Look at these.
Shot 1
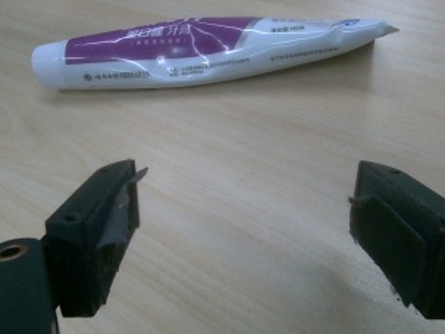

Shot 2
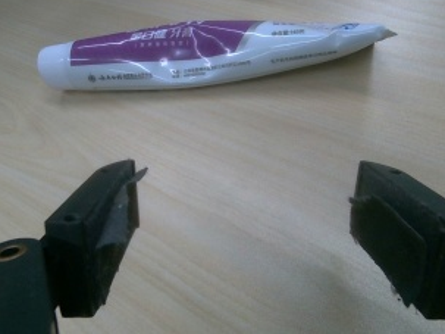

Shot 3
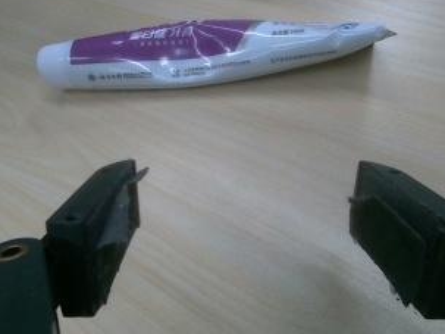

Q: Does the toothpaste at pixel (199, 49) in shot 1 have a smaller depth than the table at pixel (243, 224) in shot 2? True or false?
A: False.
